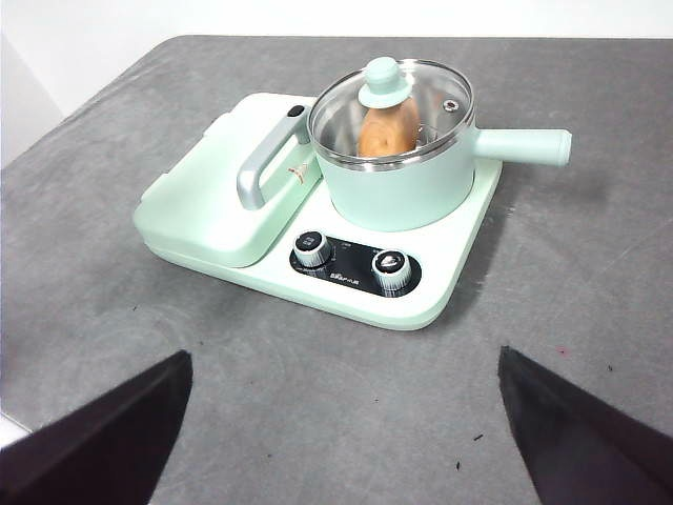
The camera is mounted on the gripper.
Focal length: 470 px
**left or right of the jaws: the steamer at (399, 195)
Tell me briefly.**
The steamer at (399, 195) lies to the gripper's right.

**Tell me how much farther the gripper must advance to line up with the steamer at (399, 195). Measure in cm. Answer in a sentence.**
Only counting the approach direction, the steamer at (399, 195) is forward of the fingertip plane by 30.9 centimeters.

**To have my jaws aim straight at the potato at (383, 132), which way in my camera view: up or down? Answer in a sentence.**
In the camera picture, the jaws need to travel toward the potato at (383, 132) by going up.

**How far do I need to slide sideways to line up with the potato at (383, 132)? Measure in cm. Answer in a sentence.**
The lateral move that lines the hand up with the potato at (383, 132) is 3.5 centimeters to the right.

